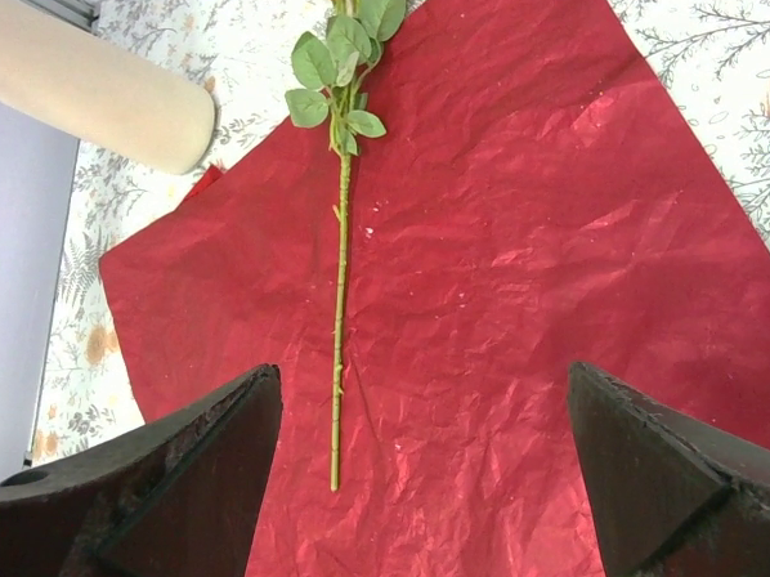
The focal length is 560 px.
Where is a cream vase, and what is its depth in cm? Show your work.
Position in the image: (89, 88)
Edge pixels: (54, 126), (96, 38)
Span in the image = √((96 - 54)² + (126 - 38)²) = 98 px
Actual span ≈ 8.5 cm
Distance = focal length · actual span / span in the image = 560 · 8.5 / 98 = 48.6 cm
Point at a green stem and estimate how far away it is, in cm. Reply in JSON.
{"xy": [347, 159], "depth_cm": 43.8}
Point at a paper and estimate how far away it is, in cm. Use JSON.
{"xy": [559, 247], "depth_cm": 34.8}
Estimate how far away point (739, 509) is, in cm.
6.7
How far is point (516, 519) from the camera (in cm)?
33.6
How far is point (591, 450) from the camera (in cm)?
12.7
